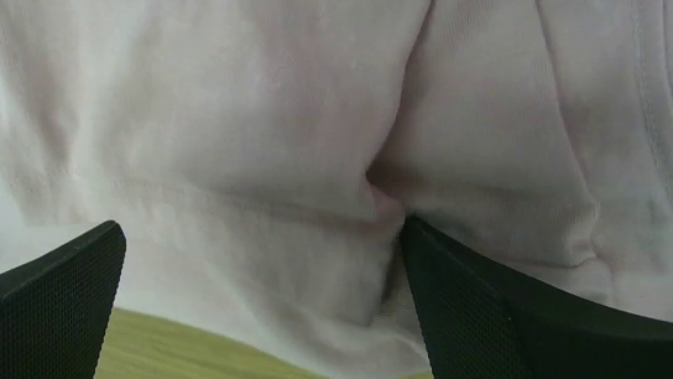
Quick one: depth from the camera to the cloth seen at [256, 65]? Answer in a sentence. It's roughly 146 mm from the lens.
